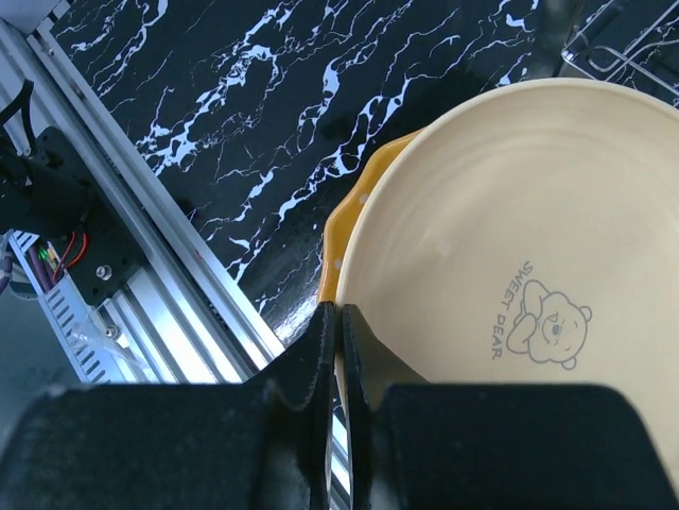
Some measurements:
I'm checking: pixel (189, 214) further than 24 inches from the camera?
no
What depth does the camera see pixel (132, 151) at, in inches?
16 inches
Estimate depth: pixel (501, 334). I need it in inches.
7 inches
